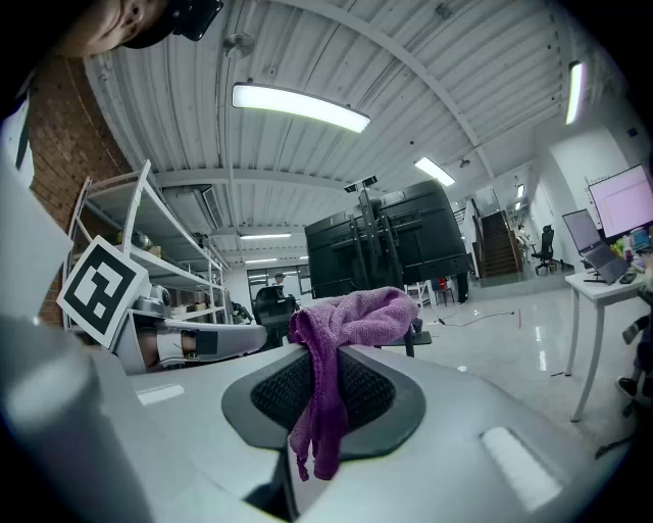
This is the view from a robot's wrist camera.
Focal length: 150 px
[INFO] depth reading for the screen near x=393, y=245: 0.90 m
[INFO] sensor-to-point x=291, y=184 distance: 2.20 m
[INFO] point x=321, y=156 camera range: 1.98 m
